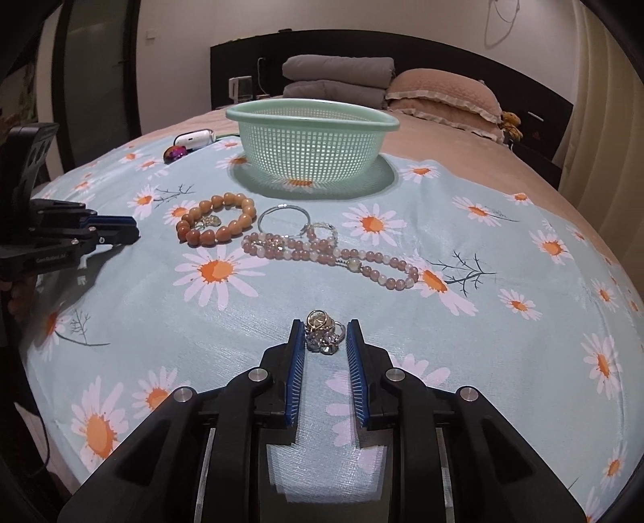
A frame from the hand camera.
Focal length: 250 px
<question>ok so the spot at column 343, row 242 and the spot at column 216, row 394, which one is further away from the camera in this shot</question>
<answer>The spot at column 343, row 242.</answer>
<question>Is the spot at column 329, row 91 at less than 300 centimetres from the camera?</question>
<answer>Yes.</answer>
<question>Guess how far the spot at column 336, row 59 is from the lens.</question>
<answer>103.4 centimetres.</answer>
<question>Which is nearer to us in this shot, the spot at column 391, row 188 or the spot at column 232, row 129?</question>
<answer>The spot at column 391, row 188.</answer>
<question>The spot at column 343, row 242 and the spot at column 216, row 394: distance?</question>
<answer>14.2 centimetres.</answer>
